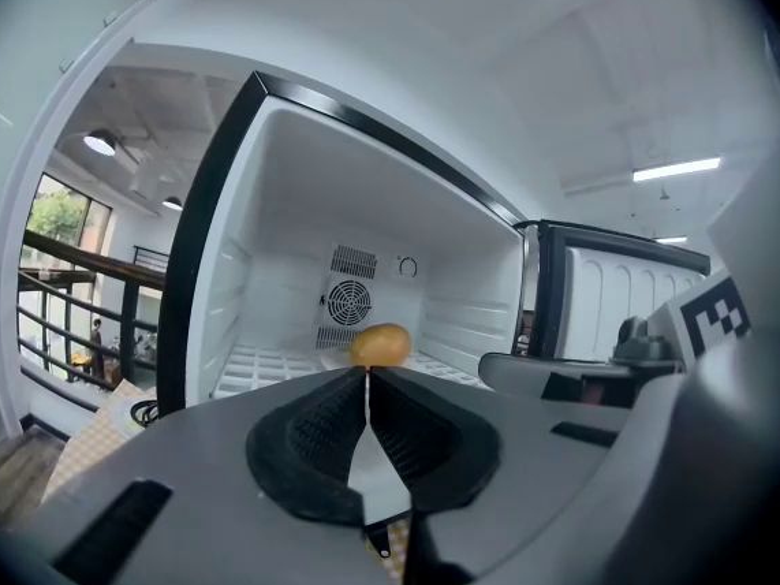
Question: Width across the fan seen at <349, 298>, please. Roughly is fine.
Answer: Roughly 8 centimeters

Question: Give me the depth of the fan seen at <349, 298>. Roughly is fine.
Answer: Roughly 37 centimeters

